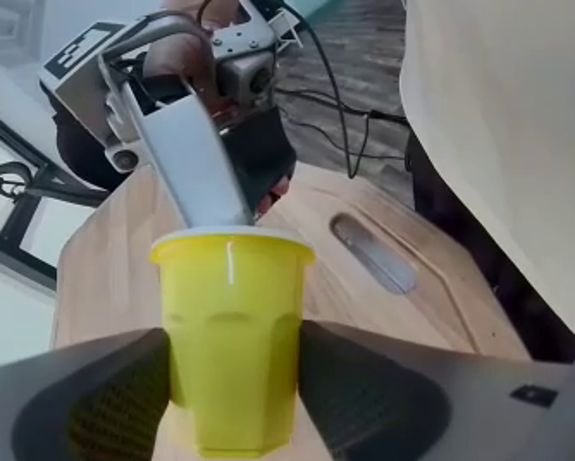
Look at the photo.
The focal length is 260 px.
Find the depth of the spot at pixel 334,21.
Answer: 2.320 m
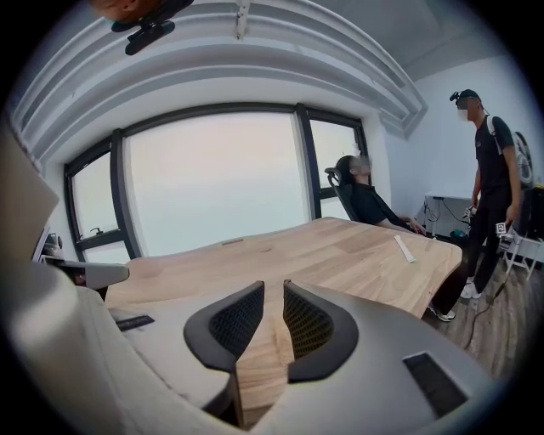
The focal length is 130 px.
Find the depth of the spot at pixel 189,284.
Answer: 0.331 m
